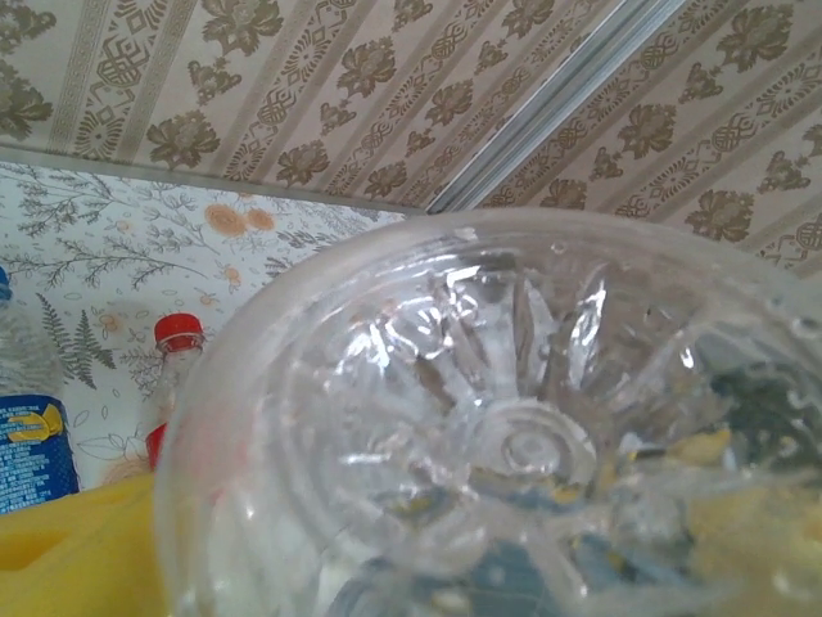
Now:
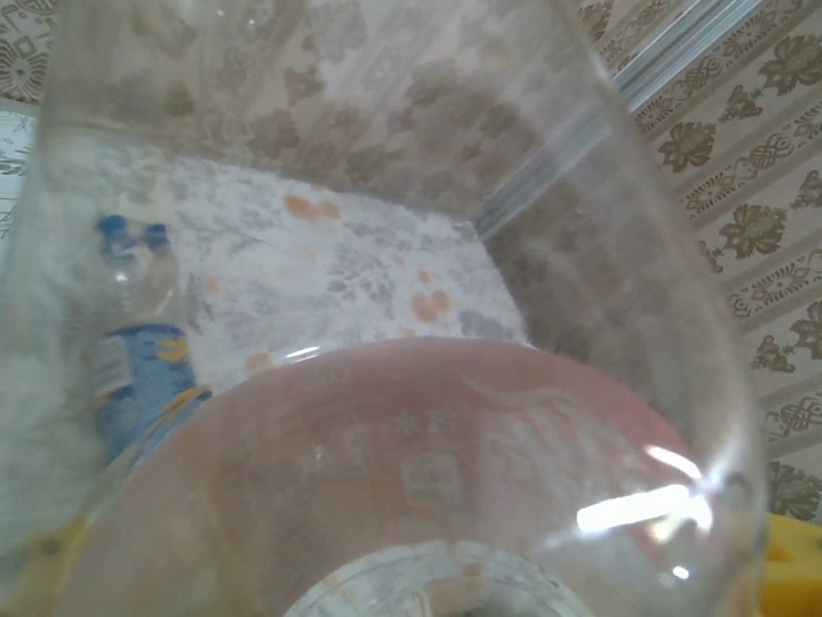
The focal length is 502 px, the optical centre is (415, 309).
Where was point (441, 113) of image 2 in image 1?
[380, 103]
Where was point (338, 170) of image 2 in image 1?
[270, 173]
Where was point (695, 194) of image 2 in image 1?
[658, 181]
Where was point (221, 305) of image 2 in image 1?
[124, 347]
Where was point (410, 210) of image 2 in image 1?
[357, 210]
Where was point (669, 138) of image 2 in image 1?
[628, 122]
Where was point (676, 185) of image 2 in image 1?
[637, 173]
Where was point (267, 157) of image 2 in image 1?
[184, 163]
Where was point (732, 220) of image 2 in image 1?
[698, 207]
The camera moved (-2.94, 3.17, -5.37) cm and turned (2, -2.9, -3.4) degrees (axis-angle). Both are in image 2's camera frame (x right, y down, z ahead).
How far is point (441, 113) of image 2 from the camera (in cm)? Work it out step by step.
Same point in image 1: (380, 103)
Lens distortion: small
With the camera's turn undone = (380, 103) rotated by (-2, 2.9, 3.4) degrees = (417, 123)
Shift in x = 417 − 441 = -24 px
Pixels from centre = 417 − 415 = 2 px
Depth = (focal length × move right − pixels from centre × move ahead) / shift = (502 × (-2.94) − 2 × (-5.37)) / (-24) = (-1475.88 − (-10.74)) / (-24) = -1465.14 / (-24) = 61.0 cm
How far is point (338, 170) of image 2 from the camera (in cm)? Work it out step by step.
Same point in image 1: (270, 173)
Lens distortion: small
With the camera's turn undone = (270, 173) rotated by (-2, 2.9, 3.4) degrees = (306, 186)
Shift in x = 306 − 338 = -32 px
Pixels from centre = 306 − 415 = -109 px
Depth = (focal length × move right − pixels from centre × move ahead) / shift = (502 × (-2.94) − (-109) × (-5.37)) / (-32) = (-1475.88 − 585.33) / (-32) = -2061.21 / (-32) = 64.4 cm
